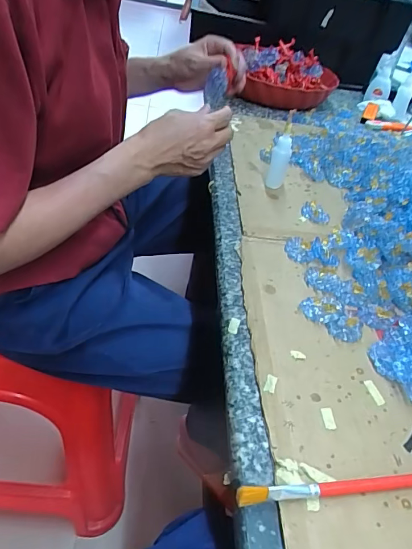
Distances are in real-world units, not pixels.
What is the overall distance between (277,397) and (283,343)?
0.168ft

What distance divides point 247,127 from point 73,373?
1.521 ft

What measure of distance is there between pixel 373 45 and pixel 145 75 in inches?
21.54

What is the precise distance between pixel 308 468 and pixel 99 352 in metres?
0.307

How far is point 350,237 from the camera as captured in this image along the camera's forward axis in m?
0.463

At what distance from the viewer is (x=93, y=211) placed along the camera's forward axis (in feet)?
1.445

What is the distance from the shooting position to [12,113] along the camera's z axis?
33.8 cm

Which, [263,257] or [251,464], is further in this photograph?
[263,257]

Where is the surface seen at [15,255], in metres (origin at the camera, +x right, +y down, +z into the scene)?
(-0.183, -0.018, 0.407)

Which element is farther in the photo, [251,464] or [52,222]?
[52,222]

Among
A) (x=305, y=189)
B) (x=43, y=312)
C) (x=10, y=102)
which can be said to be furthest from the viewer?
(x=305, y=189)

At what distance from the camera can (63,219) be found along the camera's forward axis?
1.380 feet

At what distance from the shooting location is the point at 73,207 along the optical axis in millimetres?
423

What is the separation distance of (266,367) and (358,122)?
655 millimetres

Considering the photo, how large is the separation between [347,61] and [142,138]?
70.1 cm

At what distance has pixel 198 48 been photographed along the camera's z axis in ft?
1.938

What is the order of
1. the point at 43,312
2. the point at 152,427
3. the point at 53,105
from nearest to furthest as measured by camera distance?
1. the point at 53,105
2. the point at 43,312
3. the point at 152,427

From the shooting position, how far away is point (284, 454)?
277mm

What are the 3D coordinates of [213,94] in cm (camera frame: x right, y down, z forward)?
(1.0, -23.7, 55.5)

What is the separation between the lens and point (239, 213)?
49.6 centimetres

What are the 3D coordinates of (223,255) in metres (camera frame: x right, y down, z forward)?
(0.018, -0.019, 0.432)

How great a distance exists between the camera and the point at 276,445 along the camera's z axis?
11.06 inches
